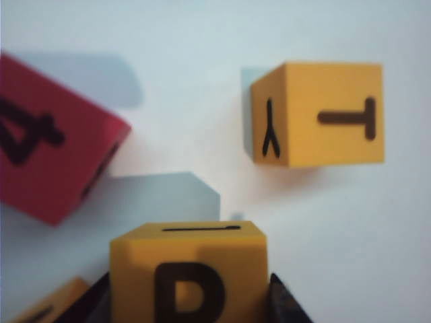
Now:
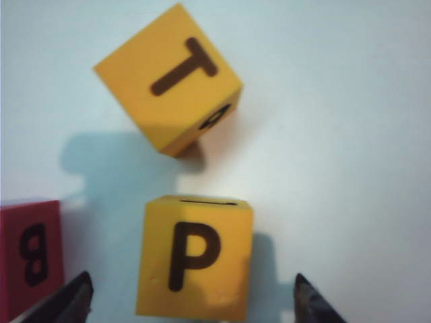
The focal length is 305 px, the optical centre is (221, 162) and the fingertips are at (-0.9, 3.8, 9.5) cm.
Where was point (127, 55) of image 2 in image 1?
[319, 73]
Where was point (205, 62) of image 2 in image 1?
[370, 125]
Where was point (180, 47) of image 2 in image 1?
[361, 99]
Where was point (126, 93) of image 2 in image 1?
[297, 104]
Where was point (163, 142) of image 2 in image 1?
[298, 166]
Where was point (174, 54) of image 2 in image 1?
[353, 101]
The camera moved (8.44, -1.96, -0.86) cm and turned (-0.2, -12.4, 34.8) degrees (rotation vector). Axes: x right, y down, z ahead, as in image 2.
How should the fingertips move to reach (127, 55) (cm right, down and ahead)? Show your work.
In image 1: (319, 73)
Lens distortion: small
Without the rotation = (319, 73) rotated by (0.2, 12.4, -34.8) degrees = (317, 2)
Disparity in x = 317 - 127 = 190 px
Pixels from centre = 317 - 221 = 96 px
Depth = (focal length × move right - pixels from centre × move ahead) / disparity = (305 × 8.44 - 96 × (-0.86)) / 190 = (2574.2 - (-82.56)) / 190 = 2656.76 / 190 = 14.0 cm
Right of the camera = (x - centre x) × depth / focal length = (127 - 221) × 14.0 / 305 = -4.3 cm
Down from the camera = (y - centre y) × depth / focal length = (55 - 162) × 14.0 / 305 = -4.9 cm
Offset = (right, down, depth) - fingertips = (-4.3, -4.9, 14.0) - (-0.9, 3.8, 9.5) = (-3.4, -8.7, 4.5) cm
Between the fingers? no
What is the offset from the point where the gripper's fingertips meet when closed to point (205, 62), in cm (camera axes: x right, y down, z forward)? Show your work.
In image 1: (370, 125)
Lens distortion: small
Without the rotation = (370, 125) rotated by (0.2, 12.4, -34.8) degrees = (401, 9)
Disparity in x = 401 - 205 = 196 px
Pixels from centre = 401 - 221 = 180 px
Depth = (focal length × move right - pixels from centre × move ahead) / disparity = (305 × 8.44 - 180 × (-0.86)) / 196 = (2574.2 - (-154.8)) / 196 = 2729 / 196 = 13.9 cm
Right of the camera = (x - centre x) × depth / focal length = (205 - 221) × 13.9 / 305 = -0.7 cm
Down from the camera = (y - centre y) × depth / focal length = (62 - 162) × 13.9 / 305 = -4.6 cm
Offset = (right, down, depth) - fingertips = (-0.7, -4.6, 13.9) - (-0.9, 3.8, 9.5) = (0.2, -8.4, 4.4) cm
Between the fingers? no
